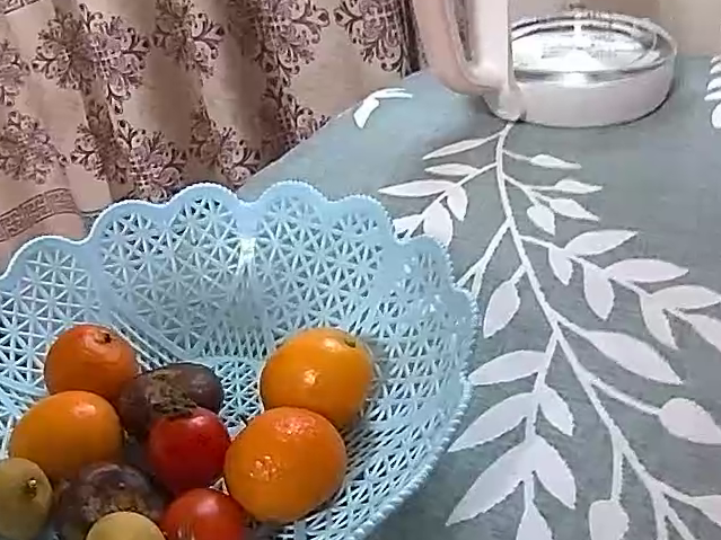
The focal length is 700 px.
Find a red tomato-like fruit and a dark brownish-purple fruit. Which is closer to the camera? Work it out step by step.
Red tomato-like fruit: pixel (205, 525), depth ≈ 20.4 cm
Dark brownish-purple fruit: pixel (174, 388), depth ≈ 24.7 cm
Comparison: 20.4 < 24.7
Closer to the camera: red tomato-like fruit
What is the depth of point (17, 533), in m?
0.21
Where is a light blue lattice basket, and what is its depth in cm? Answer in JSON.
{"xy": [205, 276], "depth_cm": 31.4}
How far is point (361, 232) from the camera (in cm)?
28.2
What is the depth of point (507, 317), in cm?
28.6
